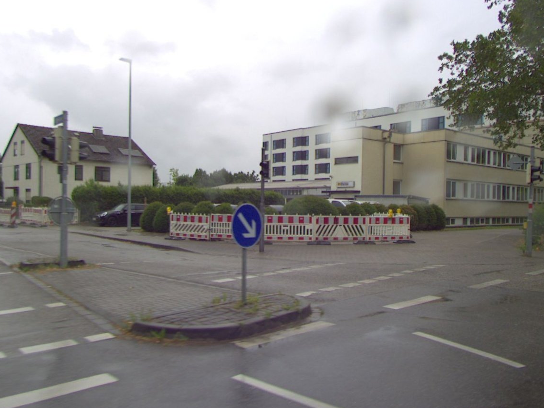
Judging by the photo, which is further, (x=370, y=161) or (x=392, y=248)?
(x=370, y=161)

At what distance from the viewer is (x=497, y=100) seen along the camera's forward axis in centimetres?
2353

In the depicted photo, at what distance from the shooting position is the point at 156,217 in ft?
73.9

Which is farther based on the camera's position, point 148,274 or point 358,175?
point 358,175

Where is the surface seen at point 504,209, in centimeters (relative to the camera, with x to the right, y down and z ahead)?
(2019, 44, 4176)

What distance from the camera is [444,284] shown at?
9.32 metres

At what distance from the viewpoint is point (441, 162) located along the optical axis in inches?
1420

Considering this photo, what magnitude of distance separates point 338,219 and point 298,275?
8.17 meters

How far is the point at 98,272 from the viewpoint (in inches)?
392

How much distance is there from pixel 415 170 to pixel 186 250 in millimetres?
26573

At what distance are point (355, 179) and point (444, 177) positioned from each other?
6.72 metres

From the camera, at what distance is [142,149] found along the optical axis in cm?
6211

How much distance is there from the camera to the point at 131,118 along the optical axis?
24536mm

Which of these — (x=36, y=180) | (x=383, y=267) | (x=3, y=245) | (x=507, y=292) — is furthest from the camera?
(x=36, y=180)

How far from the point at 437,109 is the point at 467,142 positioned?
45.4 metres

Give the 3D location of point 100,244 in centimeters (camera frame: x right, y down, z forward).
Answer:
(-637, 144, 1741)

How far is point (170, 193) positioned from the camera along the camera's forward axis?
3484 centimetres

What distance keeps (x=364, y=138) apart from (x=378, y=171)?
2.85 m

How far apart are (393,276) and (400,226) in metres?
10.7

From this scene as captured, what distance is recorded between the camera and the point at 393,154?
3759cm

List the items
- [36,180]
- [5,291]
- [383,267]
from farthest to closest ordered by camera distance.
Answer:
[36,180]
[383,267]
[5,291]

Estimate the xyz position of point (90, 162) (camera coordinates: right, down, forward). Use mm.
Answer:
(-20955, -4575, 54133)
